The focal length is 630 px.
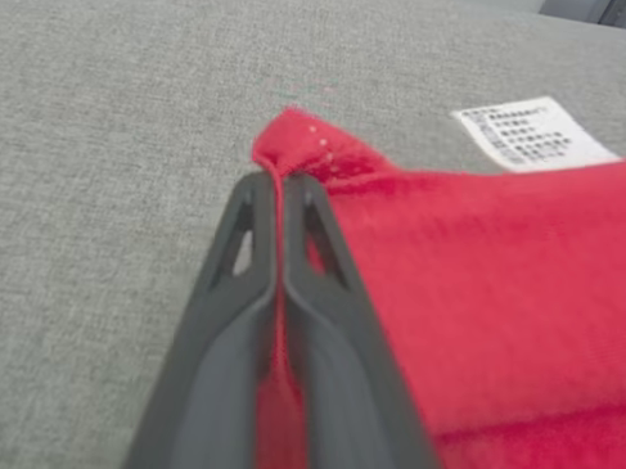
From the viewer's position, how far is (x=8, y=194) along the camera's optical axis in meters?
0.155

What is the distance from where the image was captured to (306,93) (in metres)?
0.194

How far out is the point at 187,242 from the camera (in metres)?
0.152

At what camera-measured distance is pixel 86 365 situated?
0.132 metres

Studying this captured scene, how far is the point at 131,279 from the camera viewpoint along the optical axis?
144mm

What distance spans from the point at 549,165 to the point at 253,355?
139 millimetres

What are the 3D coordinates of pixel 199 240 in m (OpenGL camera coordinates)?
(-0.028, -0.002, -0.153)

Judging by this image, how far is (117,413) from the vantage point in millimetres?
127

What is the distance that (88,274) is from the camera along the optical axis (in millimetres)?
144

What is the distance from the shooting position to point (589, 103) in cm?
21.0

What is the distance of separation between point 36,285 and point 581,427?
0.121 m

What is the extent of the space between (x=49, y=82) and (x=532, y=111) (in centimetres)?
15.1

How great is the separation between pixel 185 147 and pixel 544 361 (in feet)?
0.340

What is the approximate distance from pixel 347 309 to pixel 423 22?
182mm

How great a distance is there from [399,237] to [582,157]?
78mm

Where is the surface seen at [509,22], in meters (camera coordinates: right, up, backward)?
(0.077, 0.083, -0.241)

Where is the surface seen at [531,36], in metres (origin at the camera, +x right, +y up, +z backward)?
(0.083, 0.075, -0.236)

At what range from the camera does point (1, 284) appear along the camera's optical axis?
0.140 m
